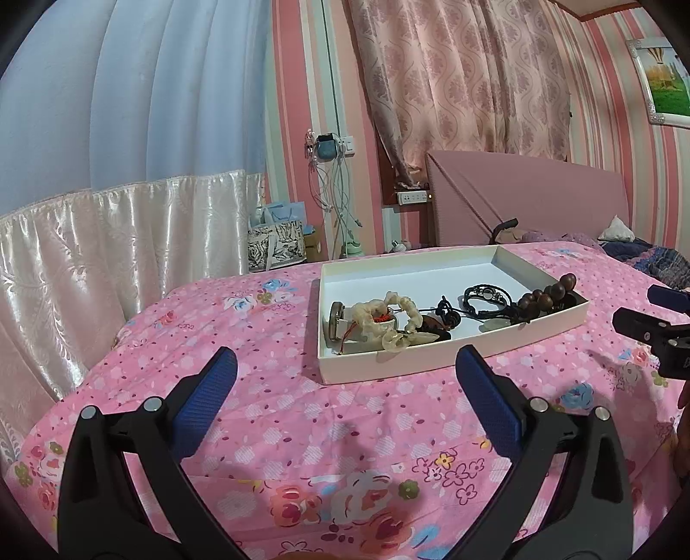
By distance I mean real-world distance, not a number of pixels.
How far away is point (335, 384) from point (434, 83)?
56.37 inches

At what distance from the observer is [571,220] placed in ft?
3.936

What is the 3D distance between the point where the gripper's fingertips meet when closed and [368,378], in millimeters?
116

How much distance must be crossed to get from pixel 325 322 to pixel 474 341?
0.174 m

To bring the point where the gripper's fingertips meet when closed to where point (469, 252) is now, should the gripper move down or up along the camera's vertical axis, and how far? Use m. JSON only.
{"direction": "up", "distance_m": 0.073}

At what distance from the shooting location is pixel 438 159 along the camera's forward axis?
1.144 metres

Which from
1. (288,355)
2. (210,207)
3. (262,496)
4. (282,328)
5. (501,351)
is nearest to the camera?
(262,496)

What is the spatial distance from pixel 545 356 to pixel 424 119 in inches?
48.93

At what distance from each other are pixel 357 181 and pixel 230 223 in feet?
2.410

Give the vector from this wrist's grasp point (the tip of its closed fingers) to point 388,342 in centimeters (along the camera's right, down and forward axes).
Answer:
(3.8, 2.4, 8.9)

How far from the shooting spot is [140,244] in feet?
1.279

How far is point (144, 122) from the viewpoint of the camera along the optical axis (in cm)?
33.0

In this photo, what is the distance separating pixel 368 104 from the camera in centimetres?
109.8

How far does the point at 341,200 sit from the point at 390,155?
1.064 feet

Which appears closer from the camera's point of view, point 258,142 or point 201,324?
point 201,324

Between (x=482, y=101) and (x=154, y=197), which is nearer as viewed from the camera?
(x=154, y=197)

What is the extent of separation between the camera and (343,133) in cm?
114.8

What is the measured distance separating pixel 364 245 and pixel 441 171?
0.535 meters

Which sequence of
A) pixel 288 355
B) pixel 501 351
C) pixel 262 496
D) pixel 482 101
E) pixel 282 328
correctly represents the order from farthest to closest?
pixel 482 101 > pixel 282 328 > pixel 288 355 > pixel 501 351 > pixel 262 496

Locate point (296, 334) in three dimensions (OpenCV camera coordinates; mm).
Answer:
(-57, 73, 310)

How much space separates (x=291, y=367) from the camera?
0.256m

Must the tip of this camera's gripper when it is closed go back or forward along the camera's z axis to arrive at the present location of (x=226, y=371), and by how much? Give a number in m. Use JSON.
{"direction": "back", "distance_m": 0.033}

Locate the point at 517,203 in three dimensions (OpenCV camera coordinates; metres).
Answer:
(0.931, -0.378, 1.185)

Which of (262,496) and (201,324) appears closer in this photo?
(262,496)

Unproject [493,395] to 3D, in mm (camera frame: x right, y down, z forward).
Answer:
(49, 40, 72)

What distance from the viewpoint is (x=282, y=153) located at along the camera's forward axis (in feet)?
3.842

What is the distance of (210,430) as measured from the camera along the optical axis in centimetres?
17.4
